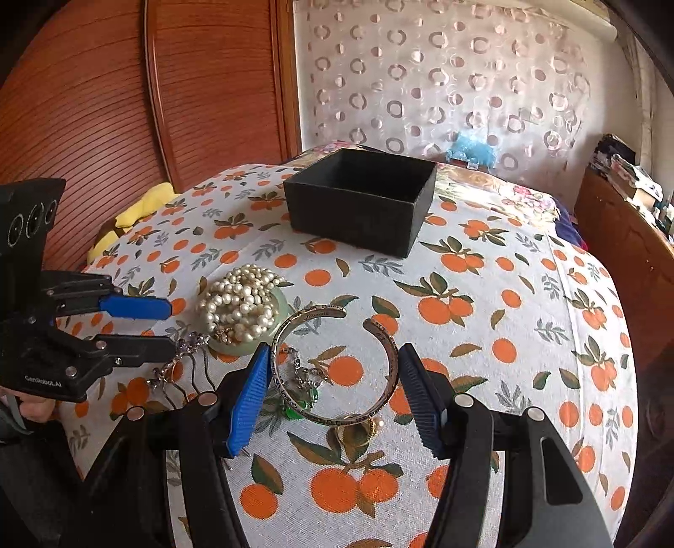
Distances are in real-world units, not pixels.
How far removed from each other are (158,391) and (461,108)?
2168mm

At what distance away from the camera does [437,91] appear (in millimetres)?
1421

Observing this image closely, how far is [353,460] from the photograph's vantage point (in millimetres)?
115

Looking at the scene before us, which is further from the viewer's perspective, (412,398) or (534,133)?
(534,133)

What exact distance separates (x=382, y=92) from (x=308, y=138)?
83.6 cm

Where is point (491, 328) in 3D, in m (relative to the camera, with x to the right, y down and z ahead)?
(0.117, 0.033, 0.168)

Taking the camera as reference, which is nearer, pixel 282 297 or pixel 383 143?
pixel 282 297

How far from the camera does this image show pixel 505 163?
150.3 cm

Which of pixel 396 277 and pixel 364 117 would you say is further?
pixel 364 117

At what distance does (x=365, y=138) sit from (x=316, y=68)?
786mm

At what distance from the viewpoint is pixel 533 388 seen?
129mm

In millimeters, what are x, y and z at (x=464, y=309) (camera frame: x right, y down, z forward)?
(100, 19, 184)

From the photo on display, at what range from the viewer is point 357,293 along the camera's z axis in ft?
0.661

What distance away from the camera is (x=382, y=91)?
1.595 meters

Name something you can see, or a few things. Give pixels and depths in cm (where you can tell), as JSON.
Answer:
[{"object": "silver cuff bangle", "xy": [290, 333]}, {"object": "open black box", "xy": [357, 210], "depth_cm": 21.6}, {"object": "gold ring", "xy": [357, 430]}, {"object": "yellow cloth", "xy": [138, 210], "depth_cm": 52.2}, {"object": "wooden headboard", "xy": [167, 105], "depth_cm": 61.0}]

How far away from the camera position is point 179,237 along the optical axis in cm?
28.5

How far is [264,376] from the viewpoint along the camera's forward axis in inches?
3.98

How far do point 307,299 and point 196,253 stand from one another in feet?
0.493
